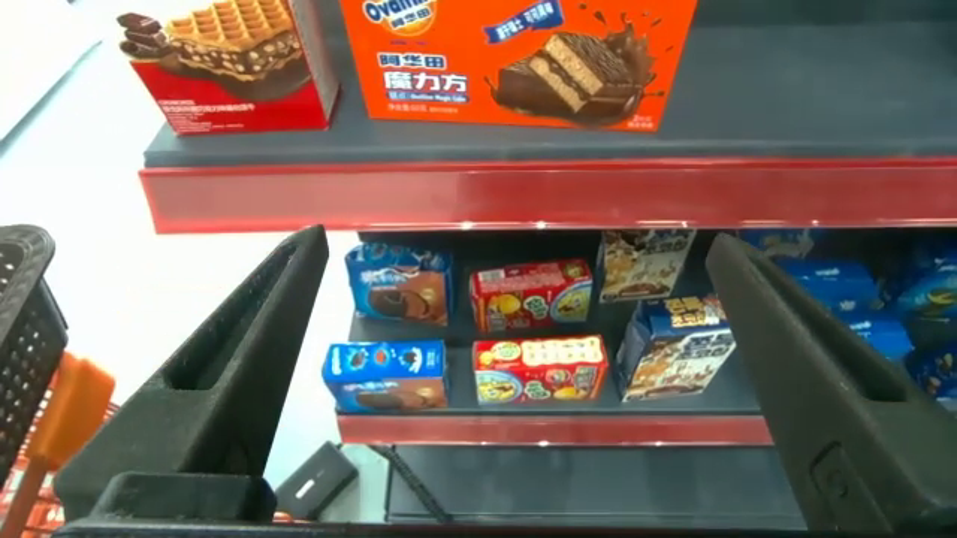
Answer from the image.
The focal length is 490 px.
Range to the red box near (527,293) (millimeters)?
594

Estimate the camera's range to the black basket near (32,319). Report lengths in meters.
0.302

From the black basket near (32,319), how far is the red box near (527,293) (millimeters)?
445

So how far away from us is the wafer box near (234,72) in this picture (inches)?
10.4

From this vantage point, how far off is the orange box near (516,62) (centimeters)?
25.6

